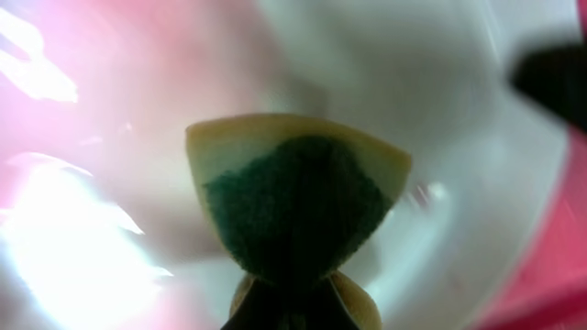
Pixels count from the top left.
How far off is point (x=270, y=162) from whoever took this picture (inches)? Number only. 3.1
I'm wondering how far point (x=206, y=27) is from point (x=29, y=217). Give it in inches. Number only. 2.6
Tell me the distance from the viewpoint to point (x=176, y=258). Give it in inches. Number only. 3.6
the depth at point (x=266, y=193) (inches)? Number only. 3.1
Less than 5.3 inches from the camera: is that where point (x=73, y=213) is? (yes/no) Yes
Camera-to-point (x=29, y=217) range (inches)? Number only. 3.0
